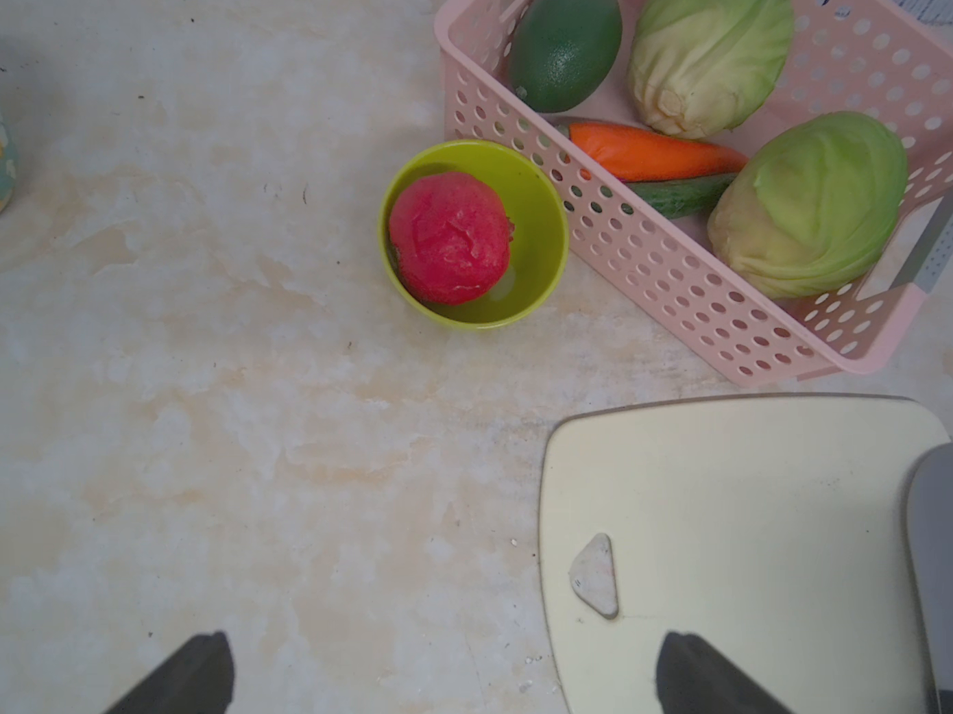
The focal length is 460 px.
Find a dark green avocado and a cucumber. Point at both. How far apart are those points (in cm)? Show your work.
Dark green avocado: pixel (565, 44), depth ≈ 29.0 cm
Cucumber: pixel (683, 193), depth ≈ 30.5 cm
Difference across the image ≈ 11.6 cm
Depth difference = 30.5 − 29.0 = 1.5 cm
Straight-line distance = √(difference across the image² + depth difference²) = √(11.6² + 1.5²) = 11.7 cm
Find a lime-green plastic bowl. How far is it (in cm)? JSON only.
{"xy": [541, 250], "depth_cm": 28.1}
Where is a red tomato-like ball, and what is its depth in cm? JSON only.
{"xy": [448, 247], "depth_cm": 24.6}
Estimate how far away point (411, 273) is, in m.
0.26
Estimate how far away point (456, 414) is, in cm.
29.4
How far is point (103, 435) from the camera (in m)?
0.28
